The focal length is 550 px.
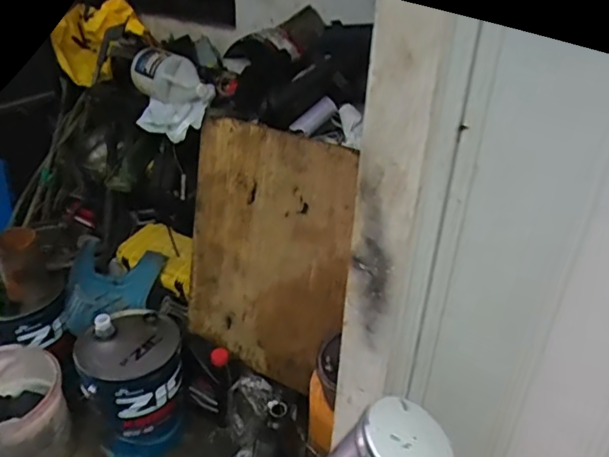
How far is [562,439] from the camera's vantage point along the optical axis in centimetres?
82.6

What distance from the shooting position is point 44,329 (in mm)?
1670

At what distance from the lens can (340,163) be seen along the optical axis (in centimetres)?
138.5

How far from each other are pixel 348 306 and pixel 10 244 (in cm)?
123.8

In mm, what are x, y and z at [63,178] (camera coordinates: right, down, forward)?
(-902, -188, 2052)

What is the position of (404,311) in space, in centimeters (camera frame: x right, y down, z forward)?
(14.8, 12.3, 81.0)

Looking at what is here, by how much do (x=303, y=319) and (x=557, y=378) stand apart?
2.893 feet

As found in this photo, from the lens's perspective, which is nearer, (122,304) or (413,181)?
(413,181)

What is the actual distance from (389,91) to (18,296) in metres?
1.41

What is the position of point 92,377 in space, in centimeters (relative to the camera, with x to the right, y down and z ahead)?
(-55.9, 39.2, 144.1)

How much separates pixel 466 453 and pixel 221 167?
1.00 m

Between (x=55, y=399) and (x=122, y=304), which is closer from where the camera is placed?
(x=55, y=399)

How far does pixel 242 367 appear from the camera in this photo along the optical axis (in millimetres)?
1689

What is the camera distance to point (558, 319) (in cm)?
70.5

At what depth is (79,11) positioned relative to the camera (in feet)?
6.70

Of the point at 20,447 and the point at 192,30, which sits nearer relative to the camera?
the point at 20,447

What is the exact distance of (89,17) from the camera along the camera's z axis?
205.2 cm

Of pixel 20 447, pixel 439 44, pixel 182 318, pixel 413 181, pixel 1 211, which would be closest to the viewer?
pixel 439 44

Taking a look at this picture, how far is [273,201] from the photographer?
150.9 centimetres

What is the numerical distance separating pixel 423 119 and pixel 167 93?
3.743 ft

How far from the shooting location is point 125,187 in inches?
79.75

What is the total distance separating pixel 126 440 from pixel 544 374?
119.3 cm

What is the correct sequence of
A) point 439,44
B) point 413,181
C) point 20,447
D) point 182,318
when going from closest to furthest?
point 439,44 < point 413,181 < point 20,447 < point 182,318
